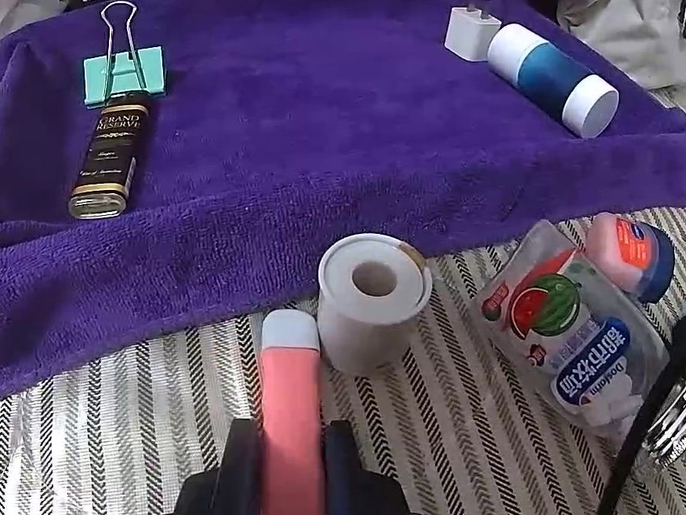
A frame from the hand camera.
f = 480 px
Q1. Someone told to hand over the right one of the blue lid and the white charger plug, as seen in this photo, gives the blue lid. Was that wrong?
a: no
b: yes
A1. a

Q2. Suppose the picture is reflected across a vertical line. Would the blue lid then sit to the left or right of the white tape roll?
a: left
b: right
A2. a

Q3. Which way would a fan aimed from the watermelon candy bottle @ (572, 340) at the white tape roll push the air, right or left as seen by the camera?
a: left
b: right
A3. a

Q4. To slide the white charger plug toward the centre of the photo, which side of it should you push on, left or right?
a: right
b: left
A4. a

Q5. If a depth image from this camera shows near things brighter, would the white tape roll appear darker than the white charger plug?
a: yes
b: no
A5. b

Q6. Would the white tape roll need a longer hook than the blue-and-white cylinder @ (550, 77) to pull it in to the camera?
a: no
b: yes
A6. a

